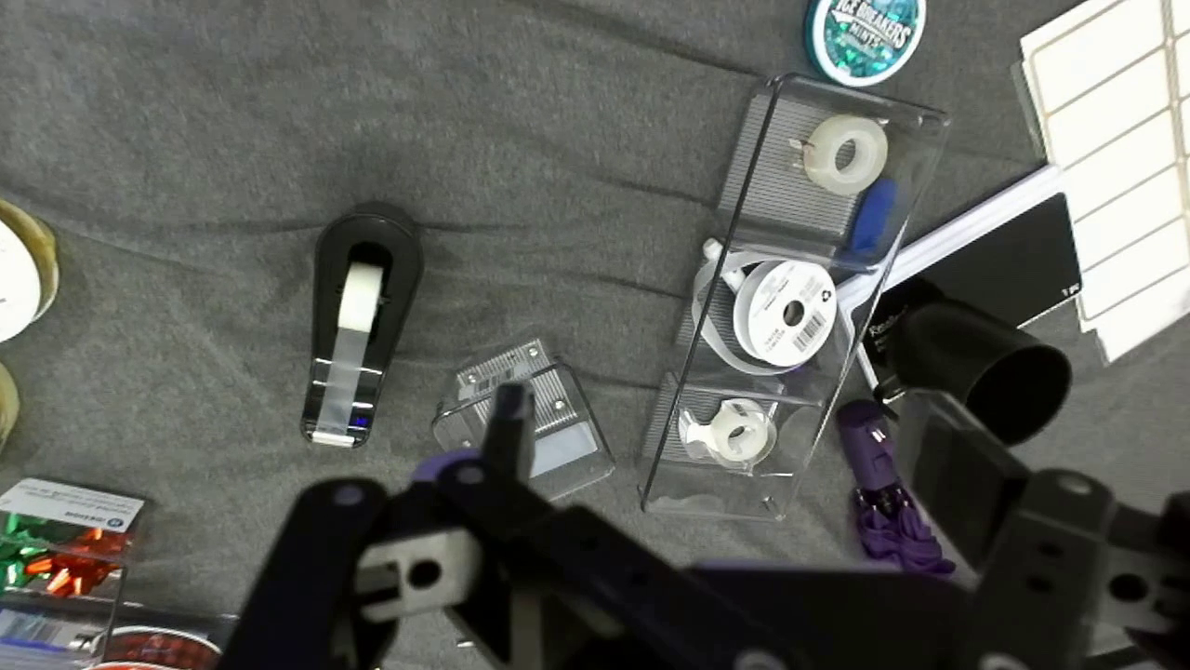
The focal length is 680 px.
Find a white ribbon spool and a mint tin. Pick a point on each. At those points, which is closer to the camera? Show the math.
White ribbon spool: pixel (785, 313), depth: about 53.3 cm
Mint tin: pixel (864, 38), depth: about 45.6 cm
Compare the depths: 45.6 < 53.3
Answer: mint tin
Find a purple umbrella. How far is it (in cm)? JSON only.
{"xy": [893, 502], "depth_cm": 61.9}
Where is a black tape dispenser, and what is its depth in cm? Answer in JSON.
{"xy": [363, 325], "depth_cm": 43.4}
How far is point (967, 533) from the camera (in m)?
0.132
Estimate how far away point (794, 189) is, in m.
0.514
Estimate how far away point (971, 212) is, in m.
0.545
